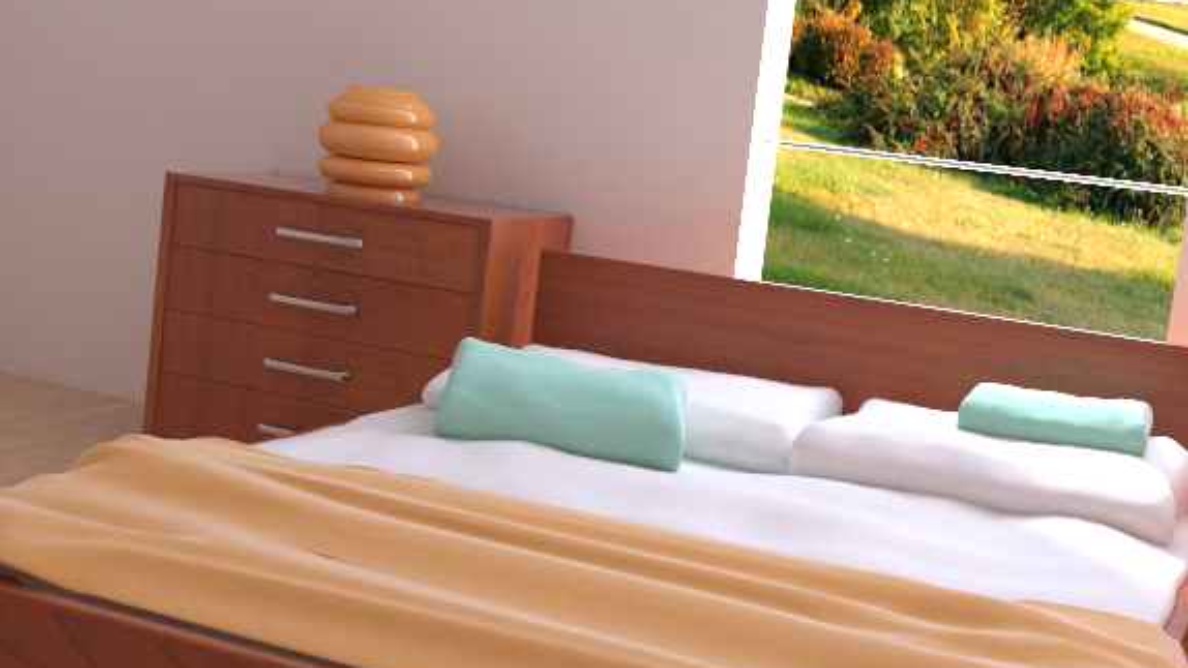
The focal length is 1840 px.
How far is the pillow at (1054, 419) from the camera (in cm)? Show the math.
Opposite edges: (960, 404), (1150, 430)
Real size ≈ 33.4 cm
Apparent size = √((1150 - 960)² + (430 - 404)²) = 192 px
Distance = focal length · real size / apparent size = 1840 · 33.4 / 192 = 320.1 cm
